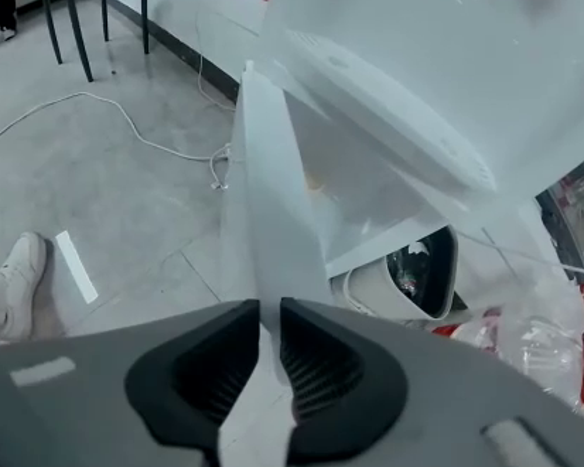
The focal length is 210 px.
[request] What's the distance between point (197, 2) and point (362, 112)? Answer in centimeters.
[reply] Around 87.3 cm.
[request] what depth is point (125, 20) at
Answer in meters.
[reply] I'd estimate 0.707 m.
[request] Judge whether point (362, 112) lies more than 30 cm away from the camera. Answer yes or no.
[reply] no
